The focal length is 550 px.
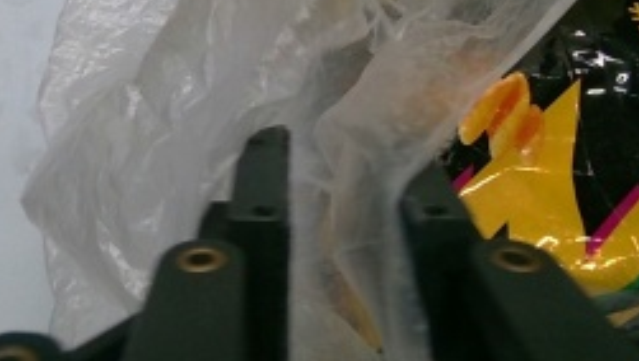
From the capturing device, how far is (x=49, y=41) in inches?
8.99

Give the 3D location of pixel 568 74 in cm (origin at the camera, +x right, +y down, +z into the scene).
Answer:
(5.6, -2.4, 12.9)

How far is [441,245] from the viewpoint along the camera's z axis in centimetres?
8.1

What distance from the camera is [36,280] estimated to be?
17.7 centimetres

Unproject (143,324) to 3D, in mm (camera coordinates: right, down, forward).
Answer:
(-20, 16, 61)

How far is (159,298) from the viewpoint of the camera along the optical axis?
0.065 meters

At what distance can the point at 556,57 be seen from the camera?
0.414 ft

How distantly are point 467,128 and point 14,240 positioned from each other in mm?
154

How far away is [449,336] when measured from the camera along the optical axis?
82mm

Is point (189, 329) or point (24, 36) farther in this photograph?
point (24, 36)

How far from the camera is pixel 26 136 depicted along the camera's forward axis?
0.670 feet

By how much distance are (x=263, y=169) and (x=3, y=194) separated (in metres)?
0.143

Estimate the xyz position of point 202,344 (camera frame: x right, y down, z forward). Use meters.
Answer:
(-0.012, 0.017, 0.058)

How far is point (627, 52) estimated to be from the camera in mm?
145

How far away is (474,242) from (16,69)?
21.2 cm

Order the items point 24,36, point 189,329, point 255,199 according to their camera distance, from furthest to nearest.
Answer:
1. point 24,36
2. point 255,199
3. point 189,329

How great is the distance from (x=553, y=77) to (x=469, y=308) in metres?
0.075

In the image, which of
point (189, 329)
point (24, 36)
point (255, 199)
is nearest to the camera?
point (189, 329)

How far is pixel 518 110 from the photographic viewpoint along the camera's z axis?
5.38 inches

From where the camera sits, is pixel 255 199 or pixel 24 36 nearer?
pixel 255 199

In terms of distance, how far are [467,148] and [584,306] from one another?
58 mm

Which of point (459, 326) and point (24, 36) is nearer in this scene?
point (459, 326)
